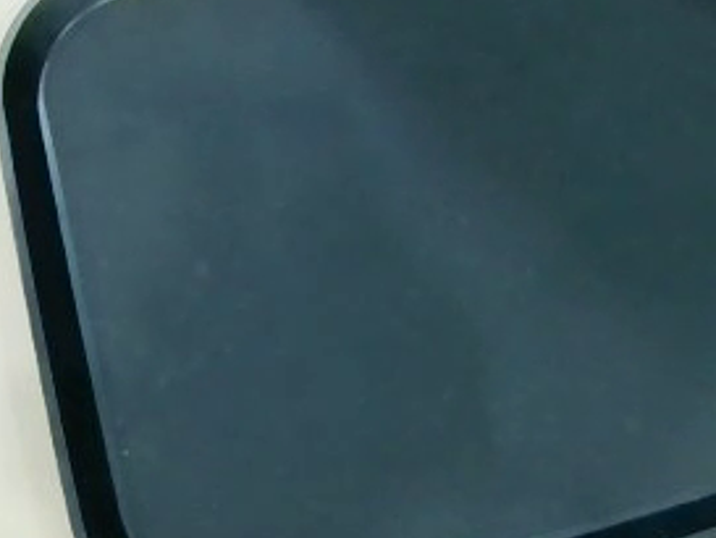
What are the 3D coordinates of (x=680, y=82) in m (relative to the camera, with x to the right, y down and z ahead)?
(0.124, -0.073, 0.347)

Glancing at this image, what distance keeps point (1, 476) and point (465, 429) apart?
6.12 inches

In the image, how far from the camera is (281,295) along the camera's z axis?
12.44 inches

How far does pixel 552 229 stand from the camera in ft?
1.070

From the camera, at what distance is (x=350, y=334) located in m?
0.312

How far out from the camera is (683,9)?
0.358m

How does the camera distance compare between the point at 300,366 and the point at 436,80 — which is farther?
the point at 436,80

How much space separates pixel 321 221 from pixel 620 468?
5.11 inches

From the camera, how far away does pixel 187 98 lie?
33.8 centimetres

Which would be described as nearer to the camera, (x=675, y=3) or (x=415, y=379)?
(x=415, y=379)

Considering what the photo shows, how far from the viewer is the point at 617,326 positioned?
0.316 m

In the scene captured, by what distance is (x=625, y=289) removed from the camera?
1.051 feet

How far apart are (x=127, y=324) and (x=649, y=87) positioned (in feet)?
0.687

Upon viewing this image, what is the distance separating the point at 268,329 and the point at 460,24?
0.137 m

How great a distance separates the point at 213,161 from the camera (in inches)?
13.02

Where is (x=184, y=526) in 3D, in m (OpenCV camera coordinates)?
(-0.055, 0.081, 0.291)

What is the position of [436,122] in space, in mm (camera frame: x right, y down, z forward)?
(28, -53, 338)

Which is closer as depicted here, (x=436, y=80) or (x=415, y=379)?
(x=415, y=379)

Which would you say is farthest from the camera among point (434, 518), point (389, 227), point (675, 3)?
point (675, 3)

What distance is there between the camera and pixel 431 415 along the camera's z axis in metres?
0.305

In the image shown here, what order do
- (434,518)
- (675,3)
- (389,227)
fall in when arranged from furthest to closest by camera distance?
(675,3)
(389,227)
(434,518)

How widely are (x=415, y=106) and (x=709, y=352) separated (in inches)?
5.30

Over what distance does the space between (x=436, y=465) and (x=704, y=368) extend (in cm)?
10.0
